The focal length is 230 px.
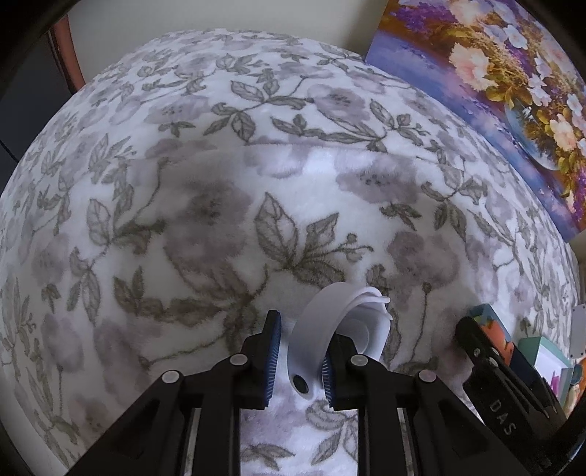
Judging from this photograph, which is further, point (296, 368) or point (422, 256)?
point (422, 256)

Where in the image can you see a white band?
(315,330)

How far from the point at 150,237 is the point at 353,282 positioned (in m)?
0.136

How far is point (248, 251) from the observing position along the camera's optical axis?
13.3 cm

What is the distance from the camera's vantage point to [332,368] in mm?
75

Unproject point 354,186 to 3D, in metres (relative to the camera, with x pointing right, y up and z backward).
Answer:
(0.043, 0.052, -0.157)

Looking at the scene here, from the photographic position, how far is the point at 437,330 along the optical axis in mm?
134

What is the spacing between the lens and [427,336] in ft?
0.433

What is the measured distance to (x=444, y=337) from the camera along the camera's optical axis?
133 millimetres

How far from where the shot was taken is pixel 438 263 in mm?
149

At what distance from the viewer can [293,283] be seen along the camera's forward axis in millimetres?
131

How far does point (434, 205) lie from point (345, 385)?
16.5 centimetres

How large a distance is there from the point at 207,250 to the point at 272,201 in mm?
52

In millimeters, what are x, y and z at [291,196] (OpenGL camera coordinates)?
(-3, 41, -147)

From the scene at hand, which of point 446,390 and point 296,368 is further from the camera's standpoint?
point 296,368

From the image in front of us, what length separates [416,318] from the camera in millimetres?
135

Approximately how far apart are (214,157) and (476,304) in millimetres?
238

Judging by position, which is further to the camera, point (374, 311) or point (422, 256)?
point (422, 256)
